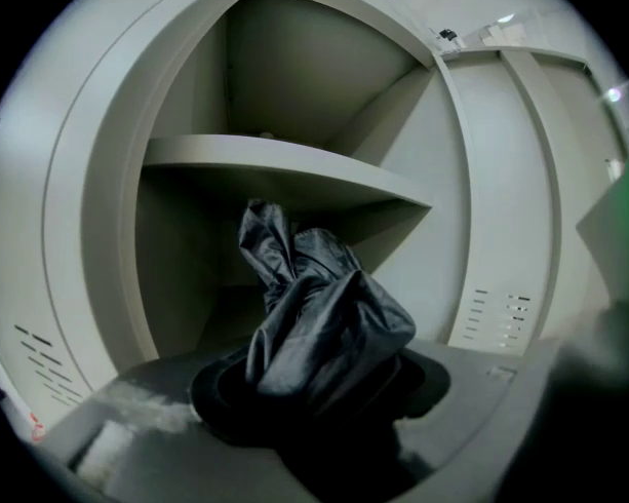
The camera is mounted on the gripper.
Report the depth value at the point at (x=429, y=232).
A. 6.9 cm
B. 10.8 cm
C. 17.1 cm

C.

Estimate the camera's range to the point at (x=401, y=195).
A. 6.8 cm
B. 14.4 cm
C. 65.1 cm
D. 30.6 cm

B.

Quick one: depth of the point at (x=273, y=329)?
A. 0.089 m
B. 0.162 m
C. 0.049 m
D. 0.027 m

A.

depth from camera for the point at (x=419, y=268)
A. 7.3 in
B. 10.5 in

A.

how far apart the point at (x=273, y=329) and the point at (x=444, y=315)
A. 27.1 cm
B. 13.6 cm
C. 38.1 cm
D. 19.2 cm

D.

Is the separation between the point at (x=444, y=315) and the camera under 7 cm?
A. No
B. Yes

A.

